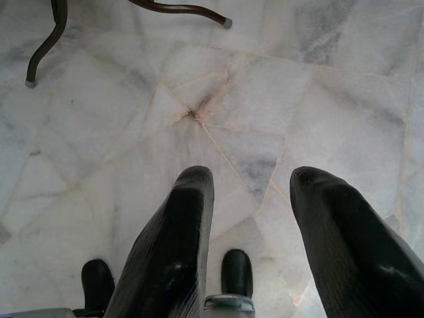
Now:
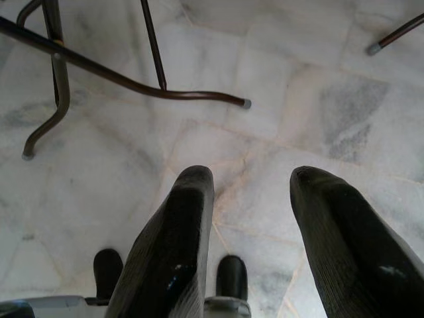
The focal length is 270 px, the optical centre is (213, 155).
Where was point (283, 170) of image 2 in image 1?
[264, 75]
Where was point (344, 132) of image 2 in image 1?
[317, 40]
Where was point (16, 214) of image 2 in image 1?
[22, 135]
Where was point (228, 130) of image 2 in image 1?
[213, 47]
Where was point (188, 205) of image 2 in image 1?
on the gripper
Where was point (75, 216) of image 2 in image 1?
[77, 130]
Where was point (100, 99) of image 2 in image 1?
[94, 32]
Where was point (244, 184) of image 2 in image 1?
[229, 90]
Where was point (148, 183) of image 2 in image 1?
[142, 97]
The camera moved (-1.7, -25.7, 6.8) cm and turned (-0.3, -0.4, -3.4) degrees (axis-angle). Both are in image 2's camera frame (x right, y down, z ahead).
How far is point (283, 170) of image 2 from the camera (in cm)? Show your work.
Same point in image 1: (264, 75)
Lens distortion: small
Corrected for the turn = (264, 75) rotated by (0.3, 0.4, 3.4) degrees = (271, 77)
Parallax in y = 77 − 170 = -93 px
Pixels from centre = 77 − 155 = -78 px
Depth = (focal length × move down − pixels from centre × move ahead) / parallax = (270 × (-25.7) − (-78) × 6.8) / (-93) = (-6939 − (-530.4)) / (-93) = -6408.6 / (-93) = 68.9 cm
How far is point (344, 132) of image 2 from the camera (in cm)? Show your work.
Same point in image 1: (317, 40)
Lens distortion: small
Corrected for the turn = (317, 40) rotated by (0.3, 0.4, 3.4) degrees = (326, 44)
Parallax in y = 44 − 132 = -88 px
Pixels from centre = 44 − 155 = -111 px
Depth = (focal length × move down − pixels from centre × move ahead) / parallax = (270 × (-25.7) − (-111) × 6.8) / (-88) = (-6939 − (-754.8)) / (-88) = -6184.2 / (-88) = 70.3 cm
